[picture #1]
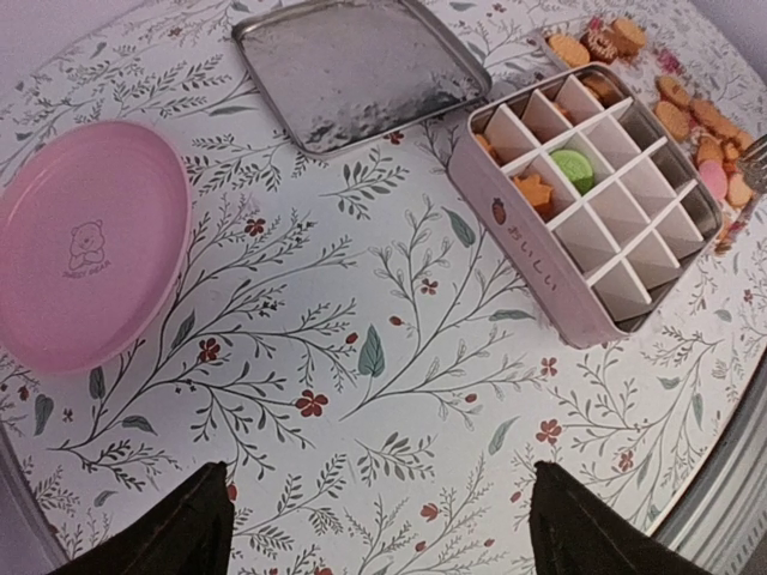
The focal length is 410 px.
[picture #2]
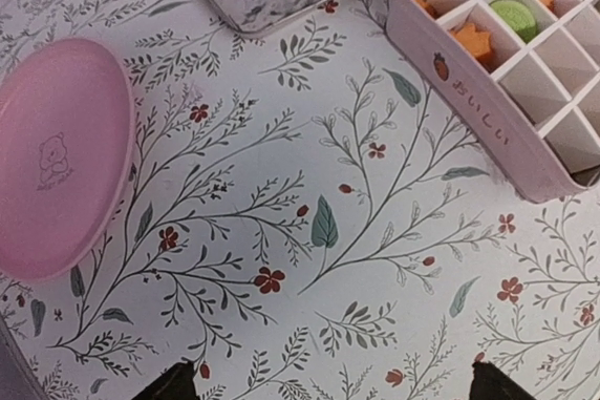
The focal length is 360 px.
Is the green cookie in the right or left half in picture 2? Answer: Right.
